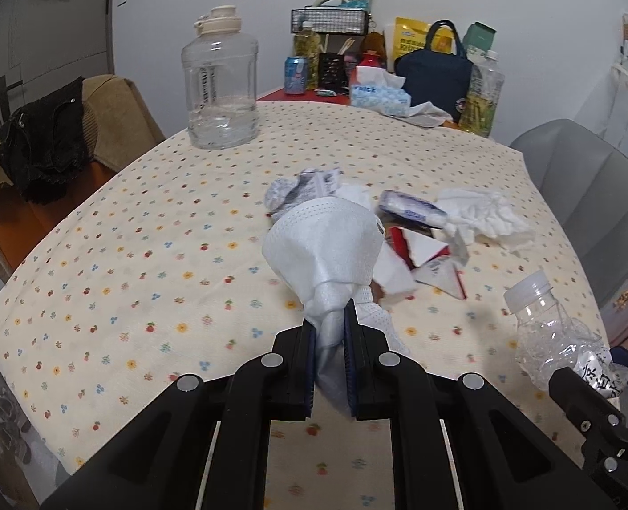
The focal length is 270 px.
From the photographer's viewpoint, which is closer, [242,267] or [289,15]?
[242,267]

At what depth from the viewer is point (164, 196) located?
0.29 meters

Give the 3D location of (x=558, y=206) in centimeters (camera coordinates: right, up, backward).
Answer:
(62.8, 11.4, -48.7)

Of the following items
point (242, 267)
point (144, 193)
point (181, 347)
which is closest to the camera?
point (181, 347)

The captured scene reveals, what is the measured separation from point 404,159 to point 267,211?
0.775ft

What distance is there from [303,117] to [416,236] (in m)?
0.42

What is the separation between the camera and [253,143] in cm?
39.6

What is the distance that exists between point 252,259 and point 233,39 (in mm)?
318

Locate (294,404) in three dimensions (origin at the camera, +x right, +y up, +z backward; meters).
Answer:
(-0.005, -0.039, -0.064)

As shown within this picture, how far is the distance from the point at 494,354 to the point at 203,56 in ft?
1.54

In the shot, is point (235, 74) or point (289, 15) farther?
point (289, 15)

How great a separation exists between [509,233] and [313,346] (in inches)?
9.56

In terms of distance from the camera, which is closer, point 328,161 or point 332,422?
point 332,422

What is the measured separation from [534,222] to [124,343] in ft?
1.55

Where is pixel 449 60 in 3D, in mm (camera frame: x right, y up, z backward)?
(347, 500, -510)

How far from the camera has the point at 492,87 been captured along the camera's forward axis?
446 millimetres

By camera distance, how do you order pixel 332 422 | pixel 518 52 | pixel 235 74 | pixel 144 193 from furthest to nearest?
1. pixel 518 52
2. pixel 235 74
3. pixel 144 193
4. pixel 332 422

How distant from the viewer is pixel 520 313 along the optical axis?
0.12 m

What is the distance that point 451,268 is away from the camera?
200mm

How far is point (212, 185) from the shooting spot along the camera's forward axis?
0.30 metres

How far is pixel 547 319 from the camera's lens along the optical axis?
4.24 inches

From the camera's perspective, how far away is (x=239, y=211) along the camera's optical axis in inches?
10.59

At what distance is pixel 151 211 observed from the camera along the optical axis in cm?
26.7
